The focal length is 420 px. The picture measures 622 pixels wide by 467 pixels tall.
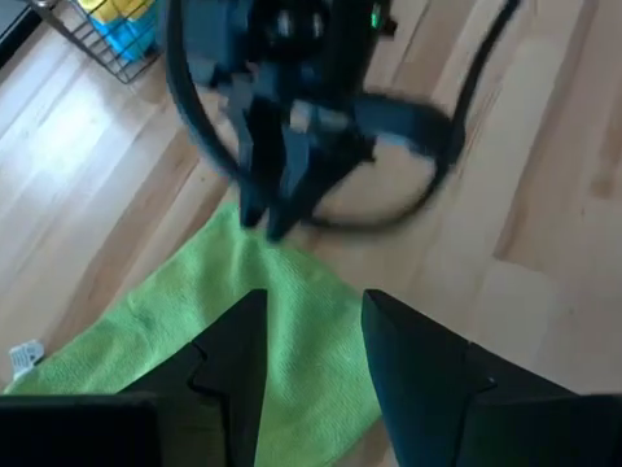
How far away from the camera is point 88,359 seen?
0.32 m

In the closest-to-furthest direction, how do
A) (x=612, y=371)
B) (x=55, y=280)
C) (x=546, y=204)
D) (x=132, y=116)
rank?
(x=612, y=371), (x=546, y=204), (x=55, y=280), (x=132, y=116)

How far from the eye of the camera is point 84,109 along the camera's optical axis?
0.46 m

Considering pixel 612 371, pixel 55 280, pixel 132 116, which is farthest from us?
pixel 132 116

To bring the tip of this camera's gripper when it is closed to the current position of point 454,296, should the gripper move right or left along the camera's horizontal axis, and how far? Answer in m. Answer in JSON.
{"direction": "right", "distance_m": 0.096}

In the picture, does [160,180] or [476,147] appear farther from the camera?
[160,180]

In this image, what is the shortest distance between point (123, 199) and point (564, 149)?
378 mm

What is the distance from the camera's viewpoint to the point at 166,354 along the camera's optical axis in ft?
1.01

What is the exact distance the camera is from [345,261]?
32.3 centimetres

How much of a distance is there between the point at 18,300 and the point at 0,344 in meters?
0.04

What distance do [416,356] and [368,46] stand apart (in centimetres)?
13.0

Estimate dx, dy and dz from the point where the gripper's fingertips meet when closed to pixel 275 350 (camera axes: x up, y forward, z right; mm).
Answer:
(-62, 181, -28)

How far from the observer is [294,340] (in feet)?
0.95

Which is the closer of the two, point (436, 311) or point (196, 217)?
point (436, 311)

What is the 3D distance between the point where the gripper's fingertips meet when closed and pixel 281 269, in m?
0.20

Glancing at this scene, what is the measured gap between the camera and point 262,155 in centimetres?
23.3

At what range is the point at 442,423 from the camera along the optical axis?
0.07m

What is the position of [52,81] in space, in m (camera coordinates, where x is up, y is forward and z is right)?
(0.189, 0.496, -0.320)

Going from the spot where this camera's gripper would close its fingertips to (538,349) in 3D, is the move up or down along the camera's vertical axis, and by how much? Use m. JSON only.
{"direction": "down", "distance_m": 0.053}

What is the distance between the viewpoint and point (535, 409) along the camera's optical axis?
0.05 metres

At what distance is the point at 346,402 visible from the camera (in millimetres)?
271

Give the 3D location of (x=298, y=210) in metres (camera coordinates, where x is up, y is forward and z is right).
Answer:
(0.013, 0.240, -0.007)

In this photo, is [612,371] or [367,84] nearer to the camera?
[612,371]

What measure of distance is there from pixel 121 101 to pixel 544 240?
0.43m

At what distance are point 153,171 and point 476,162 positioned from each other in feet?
0.95

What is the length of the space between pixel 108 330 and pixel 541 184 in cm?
35.5

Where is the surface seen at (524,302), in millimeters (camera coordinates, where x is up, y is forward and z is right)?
(-46, 287, 141)
